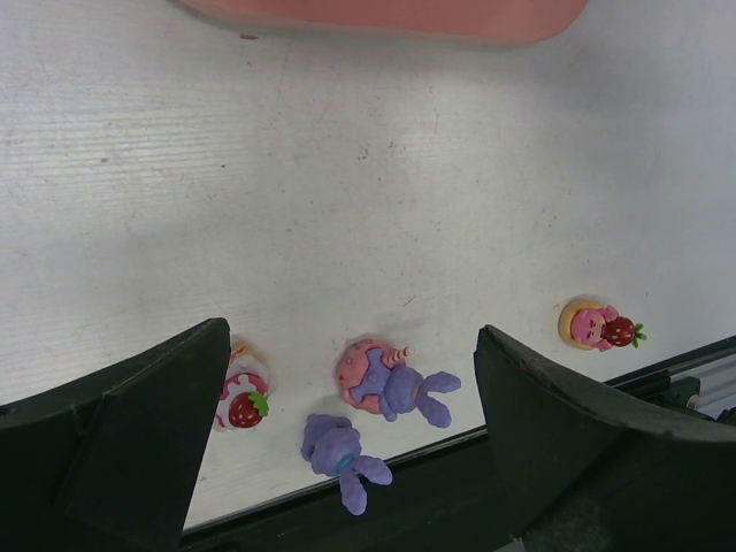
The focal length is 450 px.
Please determine how far apart the surface at <335, 297> and the surface at <22, 208> are.
0.209m

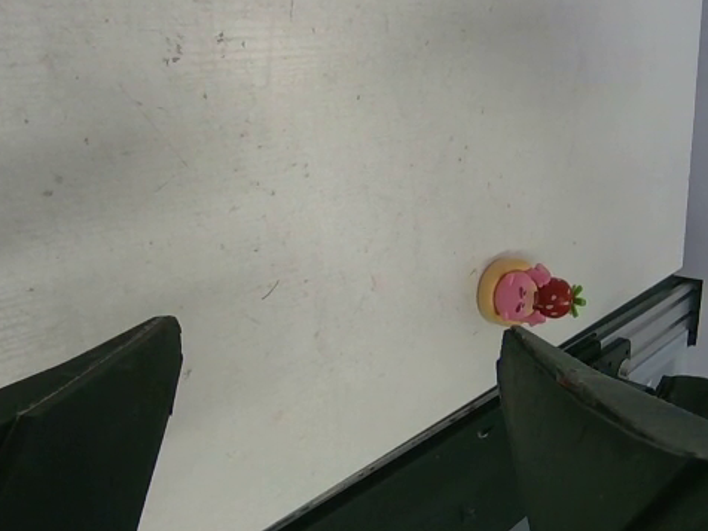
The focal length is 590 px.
Please determine how far apart the surface at <299, 30> and the surface at <176, 192> are.
0.108m

